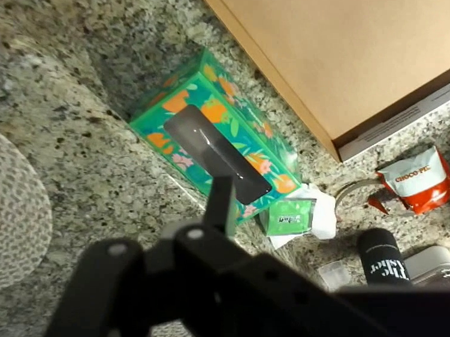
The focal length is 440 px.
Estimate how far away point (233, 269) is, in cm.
9.3
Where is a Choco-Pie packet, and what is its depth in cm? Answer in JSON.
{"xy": [419, 179], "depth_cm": 70.0}
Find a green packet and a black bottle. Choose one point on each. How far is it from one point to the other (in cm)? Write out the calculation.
Green packet: at (290, 217), depth ≈ 73.4 cm
Black bottle: at (381, 257), depth ≈ 76.2 cm
Offset across the image ≈ 17.6 cm
Depth offset = 76.2 − 73.4 = 2.8 cm
Total distance = √(offset across the image² + depth offset²) = √(17.6² + 2.8²) = 17.8 cm
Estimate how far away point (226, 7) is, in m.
0.576
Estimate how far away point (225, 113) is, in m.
0.567
